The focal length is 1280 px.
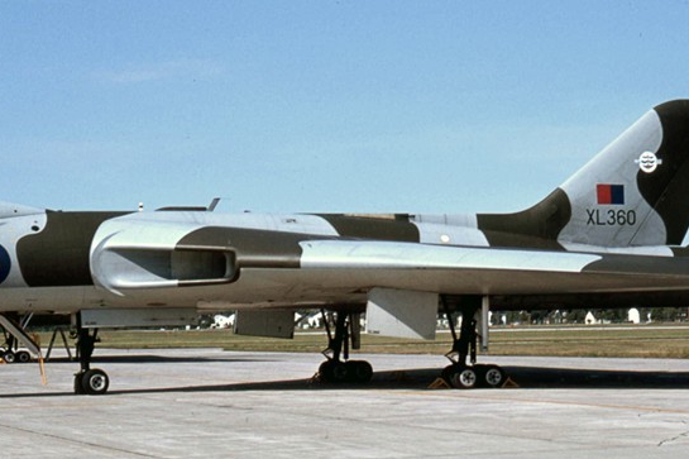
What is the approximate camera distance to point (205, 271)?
19.5m

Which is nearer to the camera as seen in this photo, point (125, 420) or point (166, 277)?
point (125, 420)

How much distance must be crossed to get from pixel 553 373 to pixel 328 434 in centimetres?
1297

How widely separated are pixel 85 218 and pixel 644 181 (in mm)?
9417

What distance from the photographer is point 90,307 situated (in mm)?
19816

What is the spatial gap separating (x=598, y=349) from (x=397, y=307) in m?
21.2

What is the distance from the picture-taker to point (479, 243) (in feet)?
70.6

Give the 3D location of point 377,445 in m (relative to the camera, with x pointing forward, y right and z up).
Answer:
(11.37, 0.29, -1.92)

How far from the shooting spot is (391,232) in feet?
69.9

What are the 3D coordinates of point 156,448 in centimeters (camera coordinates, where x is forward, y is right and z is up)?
(1145, -169, -197)

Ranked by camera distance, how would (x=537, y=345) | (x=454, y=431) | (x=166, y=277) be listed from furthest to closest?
(x=537, y=345) → (x=166, y=277) → (x=454, y=431)

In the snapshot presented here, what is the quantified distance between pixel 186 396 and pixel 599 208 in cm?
787

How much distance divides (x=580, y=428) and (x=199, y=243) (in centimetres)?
794

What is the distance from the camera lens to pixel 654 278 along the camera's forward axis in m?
19.2

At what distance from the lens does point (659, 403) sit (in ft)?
52.7

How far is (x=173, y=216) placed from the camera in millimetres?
20266

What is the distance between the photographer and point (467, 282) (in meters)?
19.1

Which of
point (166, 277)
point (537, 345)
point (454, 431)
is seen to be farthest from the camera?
point (537, 345)

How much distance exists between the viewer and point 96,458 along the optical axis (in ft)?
35.0

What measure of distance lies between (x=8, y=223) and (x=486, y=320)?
7538 millimetres

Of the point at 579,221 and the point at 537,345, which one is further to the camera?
the point at 537,345

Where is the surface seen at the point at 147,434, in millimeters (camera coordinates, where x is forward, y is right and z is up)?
(12861, -1992, -2070)

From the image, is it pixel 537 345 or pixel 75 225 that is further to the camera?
pixel 537 345
